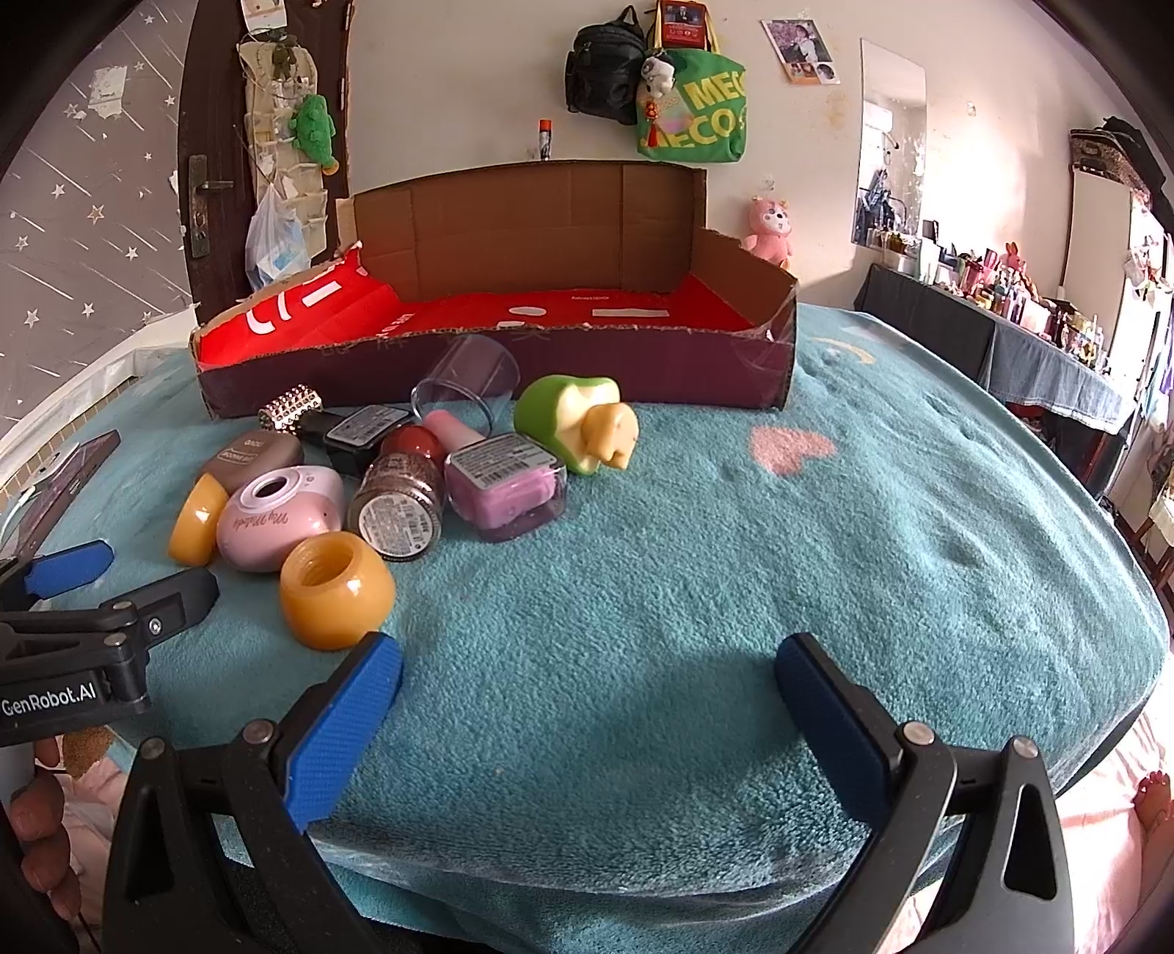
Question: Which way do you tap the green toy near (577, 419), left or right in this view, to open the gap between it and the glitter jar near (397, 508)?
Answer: Right.

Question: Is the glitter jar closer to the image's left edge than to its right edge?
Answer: Yes.

